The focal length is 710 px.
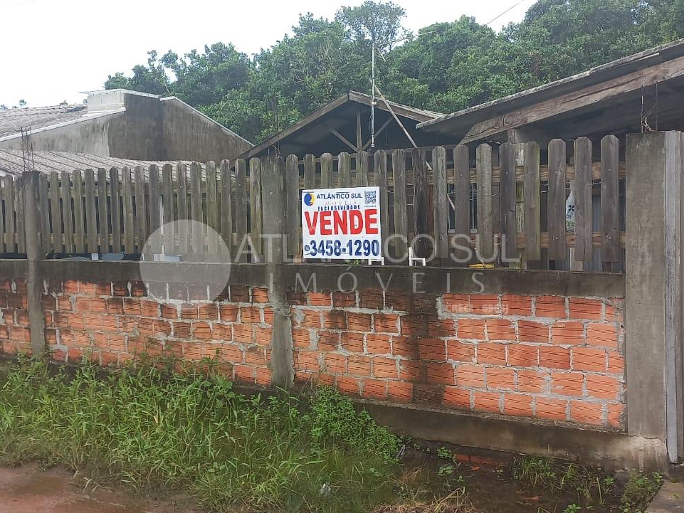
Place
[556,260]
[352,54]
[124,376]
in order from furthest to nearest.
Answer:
[352,54] > [124,376] > [556,260]

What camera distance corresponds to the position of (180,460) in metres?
4.33

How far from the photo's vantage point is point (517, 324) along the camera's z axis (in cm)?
436

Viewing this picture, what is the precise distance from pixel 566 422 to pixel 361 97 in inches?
317

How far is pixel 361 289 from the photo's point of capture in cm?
484

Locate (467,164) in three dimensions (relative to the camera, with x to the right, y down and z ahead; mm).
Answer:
(787, -582, 4506)

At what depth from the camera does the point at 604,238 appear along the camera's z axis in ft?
13.7

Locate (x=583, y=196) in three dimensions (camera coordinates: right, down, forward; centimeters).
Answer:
(141, -35, 418)

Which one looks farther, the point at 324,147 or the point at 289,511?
the point at 324,147

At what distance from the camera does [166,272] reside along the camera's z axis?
557 cm

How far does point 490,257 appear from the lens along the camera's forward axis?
451cm

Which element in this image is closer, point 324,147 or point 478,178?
point 478,178

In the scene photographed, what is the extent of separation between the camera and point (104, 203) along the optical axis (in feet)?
19.6

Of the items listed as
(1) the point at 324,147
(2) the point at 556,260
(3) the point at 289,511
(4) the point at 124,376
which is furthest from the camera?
(1) the point at 324,147

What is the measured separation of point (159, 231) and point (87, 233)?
31.9 inches

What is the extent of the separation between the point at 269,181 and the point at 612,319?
2529 millimetres

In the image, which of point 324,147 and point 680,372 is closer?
point 680,372

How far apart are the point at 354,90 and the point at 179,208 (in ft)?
62.1

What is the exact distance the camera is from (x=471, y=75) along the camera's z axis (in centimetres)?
2276

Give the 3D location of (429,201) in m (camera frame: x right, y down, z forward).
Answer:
(0.58, -0.36, 4.73)

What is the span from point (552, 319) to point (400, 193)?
4.16ft

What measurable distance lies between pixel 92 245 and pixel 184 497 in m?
2.77

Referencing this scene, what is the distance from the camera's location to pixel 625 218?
410cm
